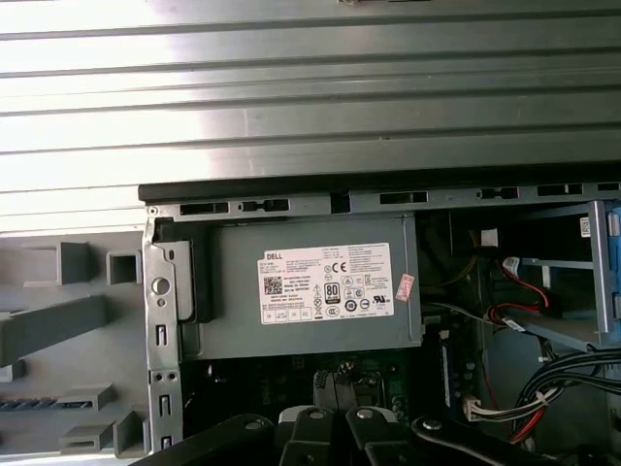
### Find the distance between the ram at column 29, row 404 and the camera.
Depth: 0.357 meters.

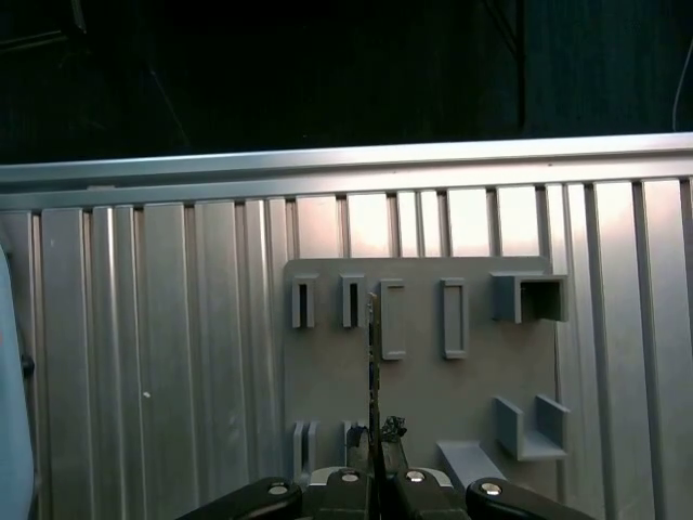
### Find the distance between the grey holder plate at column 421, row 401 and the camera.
Depth: 0.326 meters.

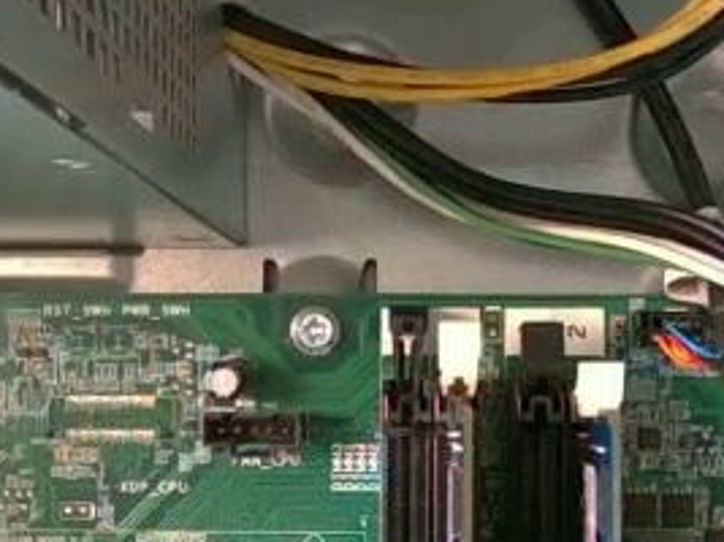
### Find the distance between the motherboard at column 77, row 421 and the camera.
Depth: 0.181 meters.

